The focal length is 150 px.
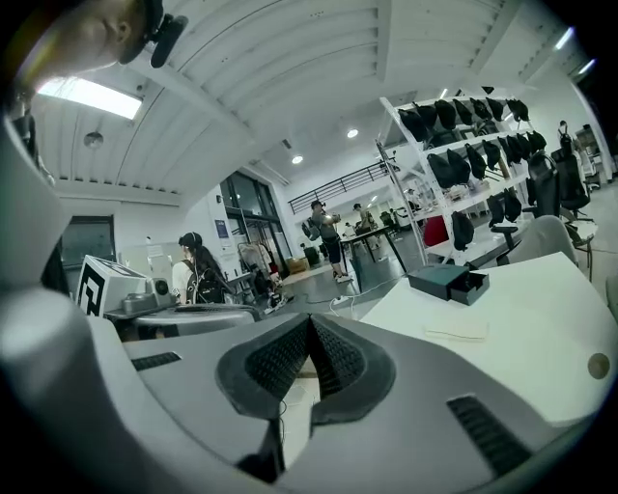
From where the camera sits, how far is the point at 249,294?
303.8 centimetres

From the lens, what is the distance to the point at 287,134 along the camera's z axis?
178.6cm

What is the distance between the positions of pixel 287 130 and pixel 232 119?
2.447 feet

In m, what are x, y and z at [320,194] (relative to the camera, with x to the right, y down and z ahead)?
(0.382, -2.066, 6.216)

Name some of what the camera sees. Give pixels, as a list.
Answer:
- pale case [456, 331]

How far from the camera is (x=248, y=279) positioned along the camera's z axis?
10.473 feet

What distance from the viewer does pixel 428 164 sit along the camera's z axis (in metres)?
0.776

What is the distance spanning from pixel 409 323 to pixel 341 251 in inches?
91.64

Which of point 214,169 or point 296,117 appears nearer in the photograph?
point 296,117

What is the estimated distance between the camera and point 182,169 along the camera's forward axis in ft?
5.394

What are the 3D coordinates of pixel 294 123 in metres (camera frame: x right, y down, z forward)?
(-0.235, -1.608, 1.657)

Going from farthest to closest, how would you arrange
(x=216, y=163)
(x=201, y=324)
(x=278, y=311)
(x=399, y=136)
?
1. (x=278, y=311)
2. (x=216, y=163)
3. (x=399, y=136)
4. (x=201, y=324)

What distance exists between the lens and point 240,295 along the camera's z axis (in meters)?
2.831

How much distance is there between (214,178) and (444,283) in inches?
113.49

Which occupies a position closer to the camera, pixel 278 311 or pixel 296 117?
pixel 296 117

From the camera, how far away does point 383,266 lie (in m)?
2.507

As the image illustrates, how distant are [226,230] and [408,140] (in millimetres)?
3687

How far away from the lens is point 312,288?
9.514 feet
